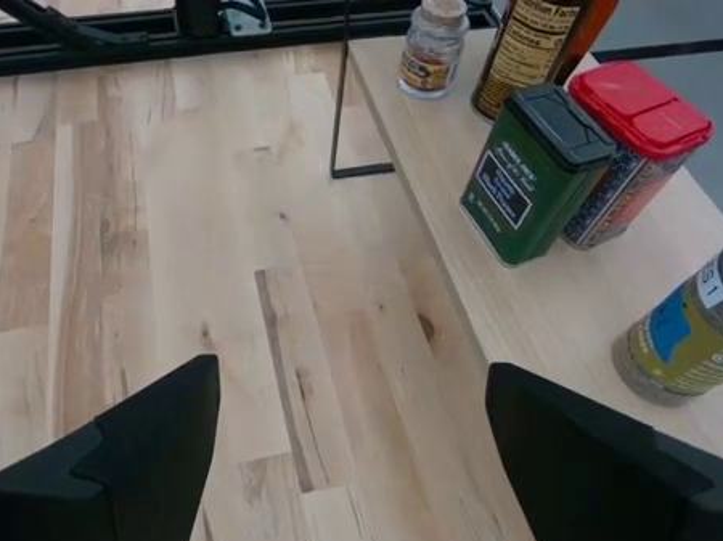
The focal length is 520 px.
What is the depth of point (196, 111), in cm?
58.6
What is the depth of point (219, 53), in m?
0.642
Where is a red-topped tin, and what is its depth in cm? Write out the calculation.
Location: (632, 103)
Opposite edges: (588, 71), (691, 150)
Apparent span = sqrt((691 - 588)^2 + (150 - 71)^2) = 130 px
Real span ≈ 6.6 cm
Depth = focal length * real span / apparent span = 520 * 6.6 / 130 = 26.4 cm
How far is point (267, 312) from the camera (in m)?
0.454
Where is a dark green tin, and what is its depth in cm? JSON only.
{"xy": [550, 150], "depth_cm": 24.8}
